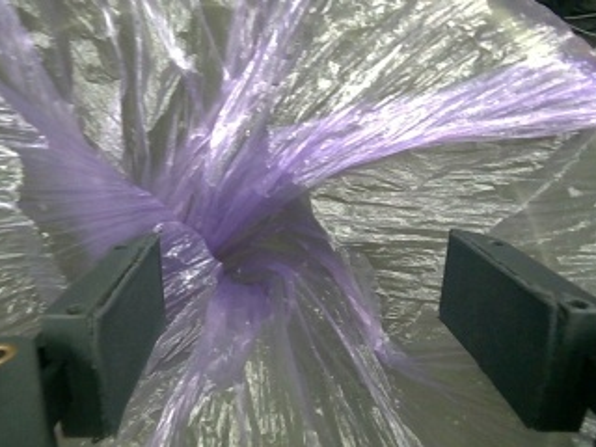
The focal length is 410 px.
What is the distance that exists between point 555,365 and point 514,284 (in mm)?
15

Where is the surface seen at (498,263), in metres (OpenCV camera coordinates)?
(0.039, 0.008, 0.083)

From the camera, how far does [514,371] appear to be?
0.252 feet

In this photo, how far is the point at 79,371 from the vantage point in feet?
0.20

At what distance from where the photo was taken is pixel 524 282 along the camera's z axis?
76 millimetres

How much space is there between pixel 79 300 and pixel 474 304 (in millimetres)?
78

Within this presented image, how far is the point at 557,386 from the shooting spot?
70 millimetres

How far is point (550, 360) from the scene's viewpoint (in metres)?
0.07

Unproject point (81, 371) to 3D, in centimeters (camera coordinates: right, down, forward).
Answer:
(-3.5, 2.4, 6.2)

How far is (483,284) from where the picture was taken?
8.6cm

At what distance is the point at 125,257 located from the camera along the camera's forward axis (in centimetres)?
8.2

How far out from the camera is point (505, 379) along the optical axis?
0.08 m

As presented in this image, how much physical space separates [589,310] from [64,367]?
0.08 m

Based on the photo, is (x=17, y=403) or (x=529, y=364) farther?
(x=529, y=364)

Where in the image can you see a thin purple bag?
(246,215)
